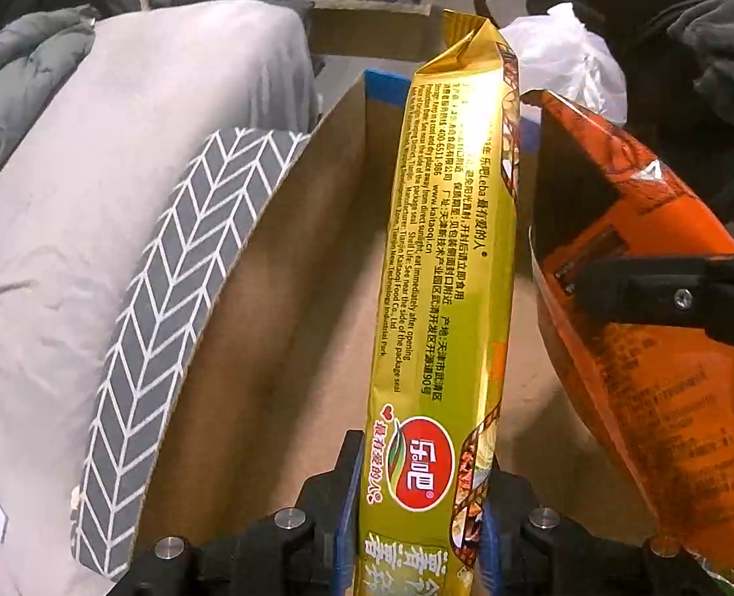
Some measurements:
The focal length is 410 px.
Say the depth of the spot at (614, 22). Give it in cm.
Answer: I'd say 56.9 cm.
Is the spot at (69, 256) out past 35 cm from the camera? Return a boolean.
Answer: true
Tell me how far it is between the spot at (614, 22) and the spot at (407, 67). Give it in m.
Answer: About 0.920 m.
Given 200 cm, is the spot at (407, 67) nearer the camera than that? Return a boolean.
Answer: true
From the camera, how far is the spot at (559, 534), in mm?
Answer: Roughly 65 mm from the viewpoint.
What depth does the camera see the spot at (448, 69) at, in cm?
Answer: About 9.6 cm.
